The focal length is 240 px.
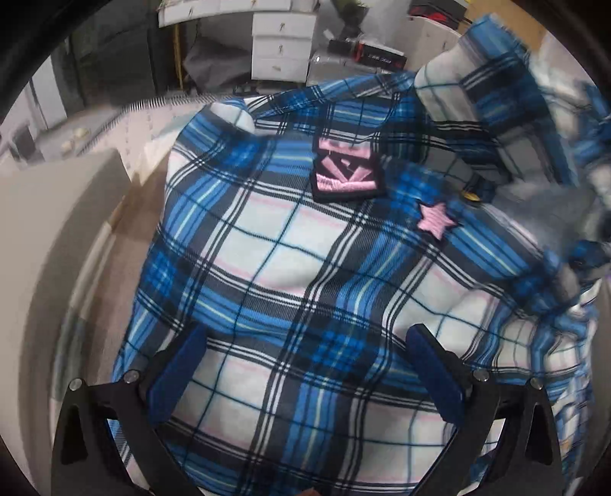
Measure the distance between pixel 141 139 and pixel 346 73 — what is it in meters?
1.063

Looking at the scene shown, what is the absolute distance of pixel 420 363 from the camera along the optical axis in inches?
3.51

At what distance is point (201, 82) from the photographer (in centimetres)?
106.9

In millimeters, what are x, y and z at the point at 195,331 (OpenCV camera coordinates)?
(-48, 32, 92)

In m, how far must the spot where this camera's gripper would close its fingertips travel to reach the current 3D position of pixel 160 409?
0.091

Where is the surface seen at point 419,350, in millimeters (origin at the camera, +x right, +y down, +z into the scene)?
(52, 41, 92)

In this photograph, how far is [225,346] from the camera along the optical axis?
103 millimetres

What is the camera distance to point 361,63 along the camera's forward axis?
0.797 m

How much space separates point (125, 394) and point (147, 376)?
1.2 centimetres

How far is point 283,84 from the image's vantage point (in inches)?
43.61

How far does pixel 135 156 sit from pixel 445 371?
1209 mm

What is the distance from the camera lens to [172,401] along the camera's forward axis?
6.4 cm

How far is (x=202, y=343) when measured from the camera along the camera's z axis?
0.097 meters

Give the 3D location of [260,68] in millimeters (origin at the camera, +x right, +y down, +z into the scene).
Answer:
(-265, -1123, 1023)

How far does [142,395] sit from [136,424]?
0.014 m

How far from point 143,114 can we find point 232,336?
160.9 cm

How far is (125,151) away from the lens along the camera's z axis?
31.57 inches

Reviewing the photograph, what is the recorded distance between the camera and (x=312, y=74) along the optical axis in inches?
34.69

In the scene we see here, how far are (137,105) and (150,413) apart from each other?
1.854 metres
